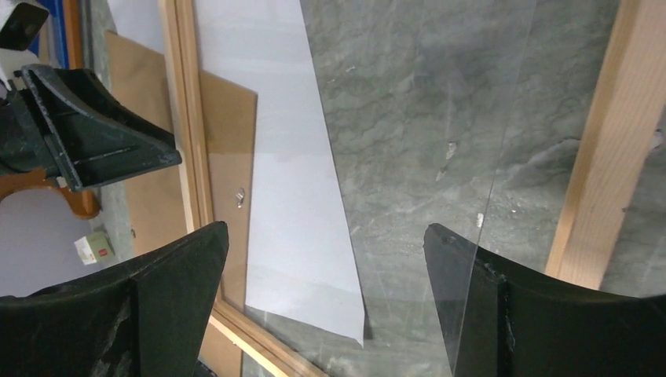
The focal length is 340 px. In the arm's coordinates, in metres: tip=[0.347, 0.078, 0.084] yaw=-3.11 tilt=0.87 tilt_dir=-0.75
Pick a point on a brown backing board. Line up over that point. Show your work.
Brown backing board: pixel (137, 67)
Going straight down, the gripper lands at: (411, 190)
Error right in the picture: about -0.357 m
Error up in the picture: about 0.081 m
Picture right, in the arm's axes = (cos(yaw), sin(yaw)) = (cos(-3.11), sin(-3.11)) = (-1.000, -0.032)
Picture up, in the arm's axes = (-sin(yaw), cos(yaw)) = (0.032, -1.000)
Move = error right * picture right + error up * picture up = -0.357 * (-1.000, -0.032) + 0.081 * (0.032, -1.000) = (0.360, -0.070) m
Target = tip + move = (0.347, 0.078) + (0.360, -0.070) = (0.707, 0.008) m
Distance to move = sqrt(0.360^2 + (-0.070)^2) = 0.367 m
Lined up already (within 0.02 m)? 0.367 >= 0.02, so no
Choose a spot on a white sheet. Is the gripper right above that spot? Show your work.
White sheet: pixel (304, 287)
Going straight down, the gripper lands at: (411, 190)
Error right in the picture: about -0.096 m
Error up in the picture: about -0.107 m
Picture right, in the arm's axes = (cos(yaw), sin(yaw)) = (cos(-3.11), sin(-3.11)) = (-1.000, -0.032)
Picture up, in the arm's axes = (-sin(yaw), cos(yaw)) = (0.032, -1.000)
Move = error right * picture right + error up * picture up = -0.096 * (-1.000, -0.032) + (-0.107) * (0.032, -1.000) = (0.093, 0.110) m
Target = tip + move = (0.347, 0.078) + (0.093, 0.110) = (0.440, 0.188) m
Distance to move = sqrt(0.093^2 + 0.110^2) = 0.144 m
Lined up (within 0.02 m)? 0.144 >= 0.02, so no
